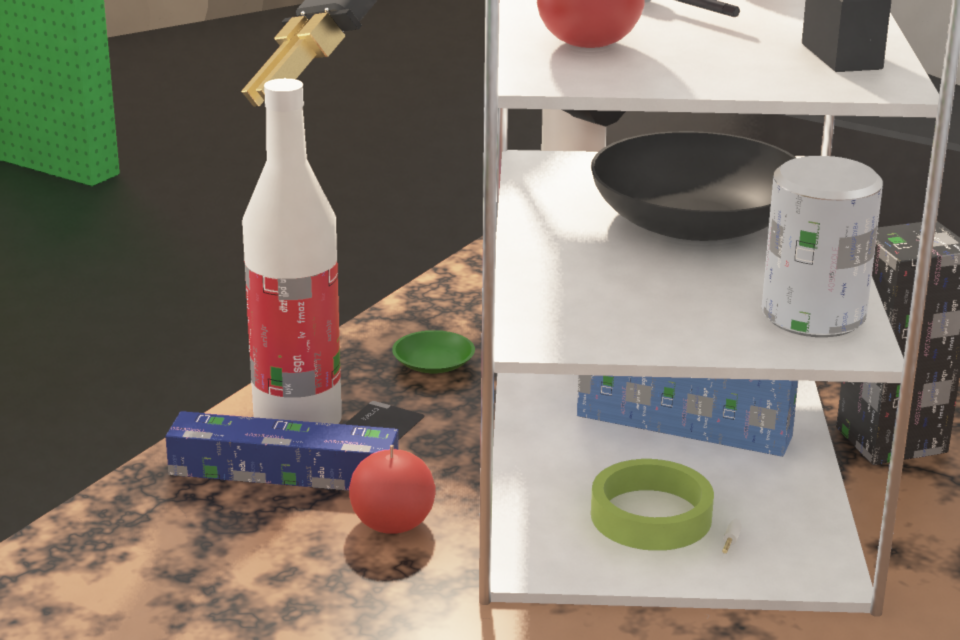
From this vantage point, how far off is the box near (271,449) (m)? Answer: roughly 1.40 m
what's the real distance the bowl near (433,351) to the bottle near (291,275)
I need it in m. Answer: roughly 0.24 m
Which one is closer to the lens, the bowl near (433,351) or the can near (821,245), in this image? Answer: the can
